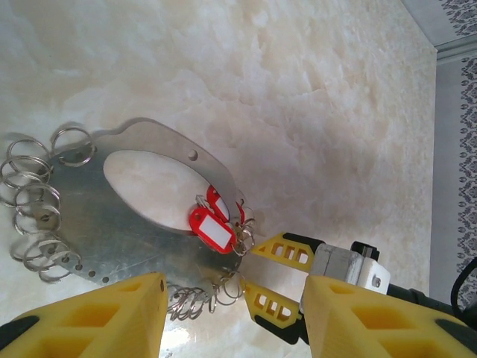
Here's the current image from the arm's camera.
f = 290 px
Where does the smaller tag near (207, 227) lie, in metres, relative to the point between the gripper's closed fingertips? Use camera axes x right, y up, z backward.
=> (-0.022, -0.003, -0.144)
